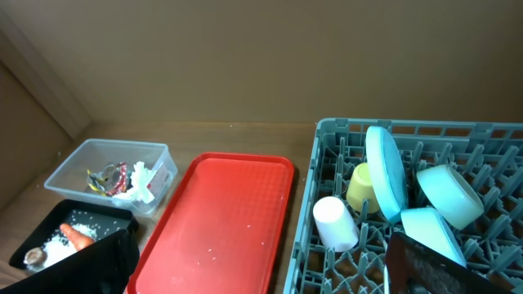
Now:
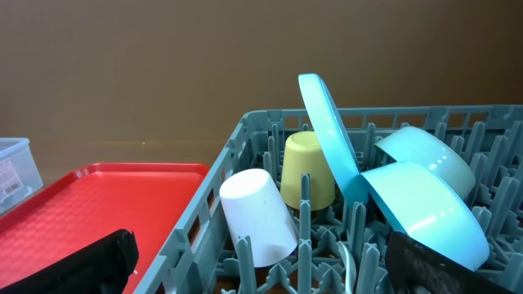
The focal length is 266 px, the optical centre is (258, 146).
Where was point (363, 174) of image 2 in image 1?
[401, 213]
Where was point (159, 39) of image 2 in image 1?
[242, 51]
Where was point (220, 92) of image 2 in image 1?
[293, 91]
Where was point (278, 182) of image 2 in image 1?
[343, 182]
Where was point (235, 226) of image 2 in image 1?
[323, 233]
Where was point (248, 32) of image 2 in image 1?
[320, 46]
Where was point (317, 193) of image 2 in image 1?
[372, 206]
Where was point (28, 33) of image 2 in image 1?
[136, 46]
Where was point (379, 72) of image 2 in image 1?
[438, 79]
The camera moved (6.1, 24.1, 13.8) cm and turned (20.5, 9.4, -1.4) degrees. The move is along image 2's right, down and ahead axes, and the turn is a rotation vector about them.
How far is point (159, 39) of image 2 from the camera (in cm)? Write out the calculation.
In image 1: (242, 51)
Lens distortion: small
Corrected for the turn = (242, 51) rotated by (-20.5, -9.4, 1.4) degrees = (200, 148)
Disparity in y = 148 - 39 = 109 px
Pixels from centre = 148 - 146 = 2 px
Depth = (focal length * move down - pixels from centre * move ahead) / disparity = (266 * 24.1 - 2 * 13.8) / 109 = (6410.6 - 27.6) / 109 = 6383 / 109 = 58.6 cm
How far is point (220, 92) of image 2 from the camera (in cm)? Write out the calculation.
In image 1: (293, 91)
Lens distortion: small
Corrected for the turn = (293, 91) rotated by (-20.5, -9.4, 1.4) degrees = (249, 188)
Disparity in y = 188 - 92 = 96 px
Pixels from centre = 188 - 146 = 42 px
Depth = (focal length * move down - pixels from centre * move ahead) / disparity = (266 * 24.1 - 42 * 13.8) / 96 = (6410.6 - 579.6) / 96 = 5831 / 96 = 60.7 cm
